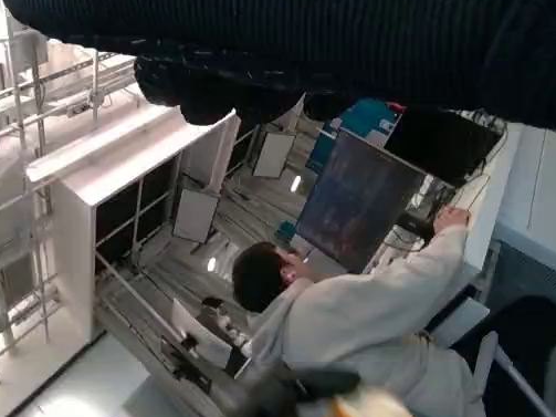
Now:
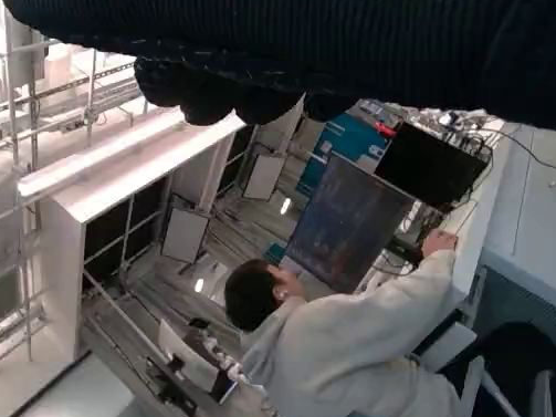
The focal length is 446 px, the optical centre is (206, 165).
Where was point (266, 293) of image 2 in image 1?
[274, 275]
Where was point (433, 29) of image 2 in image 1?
on the gripper
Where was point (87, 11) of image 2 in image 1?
on the gripper
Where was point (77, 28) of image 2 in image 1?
on the gripper
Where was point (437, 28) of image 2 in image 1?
on the gripper
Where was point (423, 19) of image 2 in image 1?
on the gripper
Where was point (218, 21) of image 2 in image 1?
on the gripper
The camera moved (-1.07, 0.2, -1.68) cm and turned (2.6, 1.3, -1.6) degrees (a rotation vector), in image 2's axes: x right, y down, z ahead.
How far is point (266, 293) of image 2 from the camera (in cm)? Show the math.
Same point in image 1: (274, 275)
Lens distortion: small
Corrected for the turn = (274, 275) rotated by (-2.6, -1.3, 1.6) degrees = (261, 298)
Disparity in x = 261 - 266 = -5 px, too small to triangulate
Estimated depth ≈ 112.6 cm
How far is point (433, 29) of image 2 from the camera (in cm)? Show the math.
Same point in image 1: it moves with the camera, so can't triangulate
Estimated depth ≈ 5.4 cm
